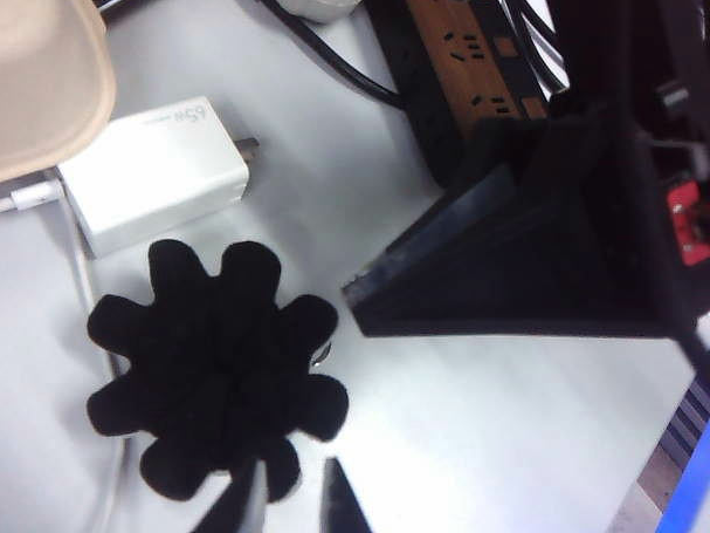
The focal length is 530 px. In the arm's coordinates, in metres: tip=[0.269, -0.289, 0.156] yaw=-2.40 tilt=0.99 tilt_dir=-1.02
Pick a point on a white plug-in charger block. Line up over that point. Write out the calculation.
White plug-in charger block: at (165, 166)
Where the gripper would land: (223, 491)
Error right in the image: about -0.041 m
Error up in the image: about 0.116 m
Image right, in the arm's axes = (cos(yaw), sin(yaw)) = (cos(-2.40), sin(-2.40)) = (-0.737, -0.675)
Image up, in the arm's axes = (-sin(yaw), cos(yaw)) = (0.675, -0.737)
Move = error right * image right + error up * image up = -0.041 * (-0.737, -0.675) + 0.116 * (0.675, -0.737) = (0.109, -0.058) m
Goal = tip + move = (0.269, -0.289) + (0.109, -0.058) = (0.378, -0.347) m
Length of the move = sqrt(0.109^2 + (-0.058)^2) = 0.123 m
Lined up already (within 0.02 m)? 0.123 >= 0.02, so no
